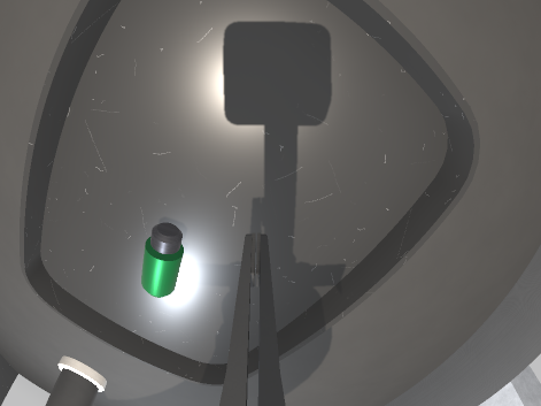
camera depth of the tray at pixel (231,140) (mm)	129
the tray at pixel (231,140) to the plug at pixel (162,260) straight line (mm)	78
camera-to-plug at pixel (162,260) distance (mm)	134
the spot at (334,43) range from camera (mm)	108
3D distance between the spot at (508,82) and the spot at (242,51) (mm)	198
the spot at (508,82) distance from lens (mm)	117
the spot at (518,230) compared to the spot at (340,67), nearer	spot at (340,67)
